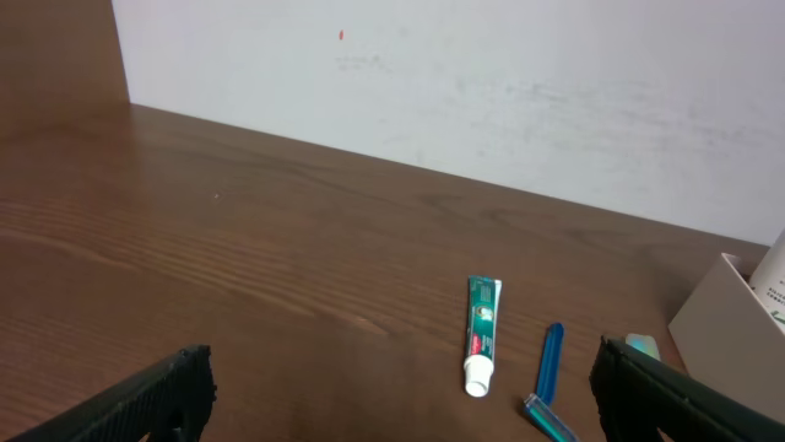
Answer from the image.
Q: How far should I advance the hand so its fingertips are level with the toothpaste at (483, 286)?
A: 237 millimetres along the approach axis.
Q: how far is the toothpaste off the gripper centerline, left or right?
A: Roughly 82 millimetres right.
